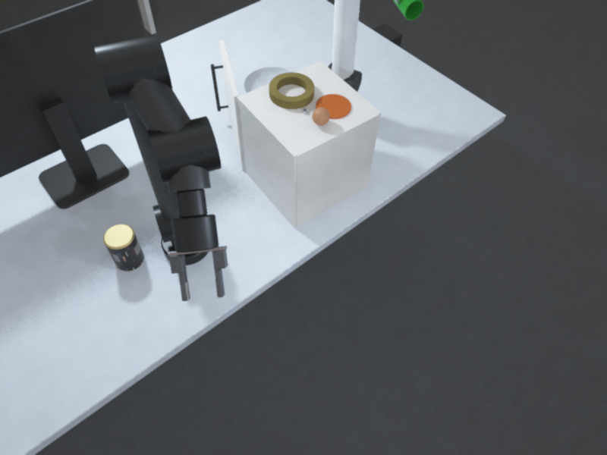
Based on this photo, what's the distance between the monitor near (63, 96) and point (130, 239)?
Options: 2.8 ft | 6.1 ft | 1.3 ft
Answer: 1.3 ft
The can near (124, 247) — depth?
Options: 2.2 ft | 4.0 ft | 14.2 ft | 7.6 ft
Answer: 4.0 ft
Is distance camera to the monitor near (63, 96) smaller than 7.6 ft?
Options: No | Yes
Answer: Yes
At what distance from the camera does point (482, 257) appear?
Options: 7.2 ft | 10.4 ft
Answer: 7.2 ft
